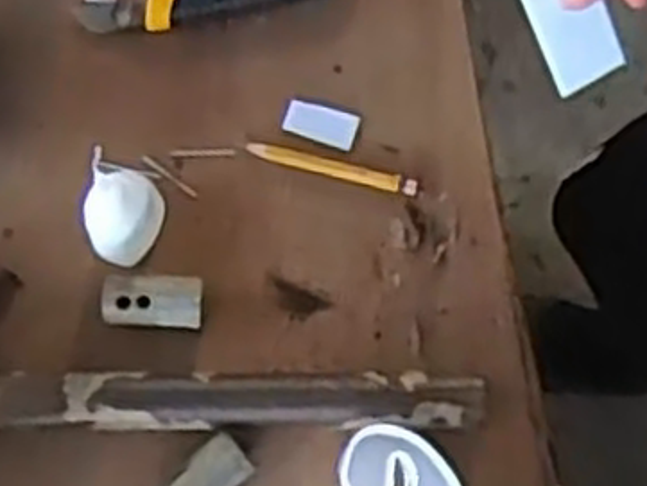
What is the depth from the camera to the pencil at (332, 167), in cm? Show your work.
Opposite edges: (246, 145), (419, 190)
Real span across the view ≈ 9.6 cm
Apparent span = sqrt((419 - 246)^2 + (190 - 145)^2) = 179 px
Focal length ≈ 1210 px
Depth = focal length * real span / apparent span = 1210 * 9.6 / 179 = 64.9 cm
